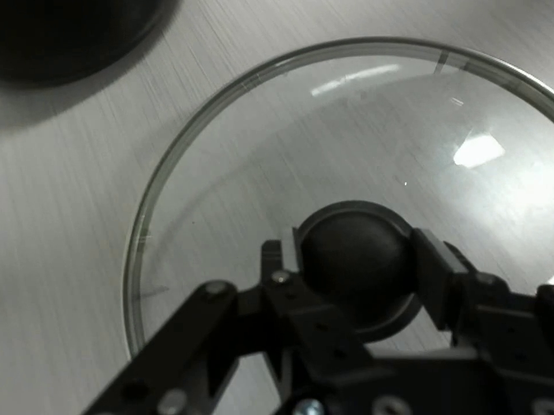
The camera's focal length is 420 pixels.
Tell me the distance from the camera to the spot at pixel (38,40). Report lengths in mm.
309 millimeters
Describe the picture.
A black robotic gripper is at the round black knob of a clear glass lid on a grey surface, with part of a dark object in the top left corner.
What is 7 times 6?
It's 42
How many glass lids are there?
There is one glass lid.
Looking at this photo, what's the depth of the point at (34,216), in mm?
326 millimeters
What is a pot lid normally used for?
Covering a pot while cooking
